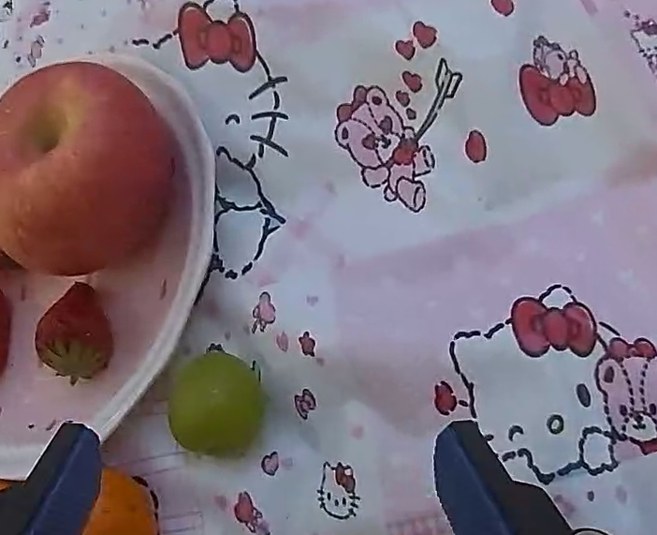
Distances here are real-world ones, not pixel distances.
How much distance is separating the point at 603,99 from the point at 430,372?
0.334 ft

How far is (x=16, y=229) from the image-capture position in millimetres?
179

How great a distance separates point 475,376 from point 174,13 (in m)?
0.201

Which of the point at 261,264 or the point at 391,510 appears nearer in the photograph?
the point at 391,510

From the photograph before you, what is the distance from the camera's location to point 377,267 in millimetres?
182

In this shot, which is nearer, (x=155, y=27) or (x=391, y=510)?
(x=391, y=510)

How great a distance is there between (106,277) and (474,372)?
15.8 cm

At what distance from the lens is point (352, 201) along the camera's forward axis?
19.6cm

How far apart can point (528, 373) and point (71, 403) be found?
17.3 centimetres

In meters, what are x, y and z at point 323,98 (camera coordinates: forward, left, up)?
(0.209, 0.001, 0.063)

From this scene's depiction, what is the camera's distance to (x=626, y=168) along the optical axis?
158mm

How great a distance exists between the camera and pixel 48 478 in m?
0.088

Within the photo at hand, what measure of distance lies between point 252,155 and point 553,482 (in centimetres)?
15.6

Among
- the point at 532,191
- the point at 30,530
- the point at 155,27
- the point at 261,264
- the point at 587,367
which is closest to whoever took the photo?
the point at 30,530

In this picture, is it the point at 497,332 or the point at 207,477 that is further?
the point at 207,477

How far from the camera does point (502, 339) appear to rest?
0.155 metres

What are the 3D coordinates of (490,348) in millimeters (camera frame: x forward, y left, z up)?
(155, -45, -22)

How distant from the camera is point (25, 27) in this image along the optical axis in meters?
0.291

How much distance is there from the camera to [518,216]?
6.70 inches

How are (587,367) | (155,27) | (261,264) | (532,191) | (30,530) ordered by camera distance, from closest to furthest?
(30,530), (587,367), (532,191), (261,264), (155,27)

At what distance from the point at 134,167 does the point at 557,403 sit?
15.4cm

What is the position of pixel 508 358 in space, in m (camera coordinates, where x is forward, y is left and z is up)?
(0.152, -0.050, -0.024)

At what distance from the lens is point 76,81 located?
188mm
